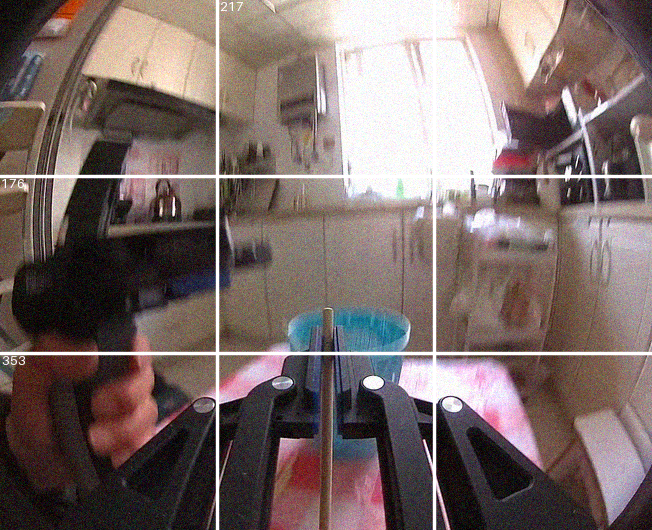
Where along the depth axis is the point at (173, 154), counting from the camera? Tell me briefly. Somewhere near 1.555 metres.
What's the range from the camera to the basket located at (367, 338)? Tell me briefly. About 0.319 metres.
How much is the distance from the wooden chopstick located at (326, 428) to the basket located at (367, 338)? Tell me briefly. Around 0.223 metres.
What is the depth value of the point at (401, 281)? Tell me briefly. Looks like 1.085 metres.
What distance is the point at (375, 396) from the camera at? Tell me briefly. The point at (375, 396) sits about 0.073 metres away.
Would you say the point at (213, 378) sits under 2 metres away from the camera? Yes.
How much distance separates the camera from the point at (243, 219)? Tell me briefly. The camera is 1.370 metres from the point at (243, 219).
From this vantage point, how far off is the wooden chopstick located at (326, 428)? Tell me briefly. I'd say 0.103 metres.
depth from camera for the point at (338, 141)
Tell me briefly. Around 1.631 metres.
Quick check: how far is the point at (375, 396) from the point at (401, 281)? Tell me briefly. They're about 1.059 metres apart.
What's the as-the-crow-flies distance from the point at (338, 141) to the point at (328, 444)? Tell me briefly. My estimate is 1.848 metres.
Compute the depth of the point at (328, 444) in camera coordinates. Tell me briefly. Looks like 0.097 metres.
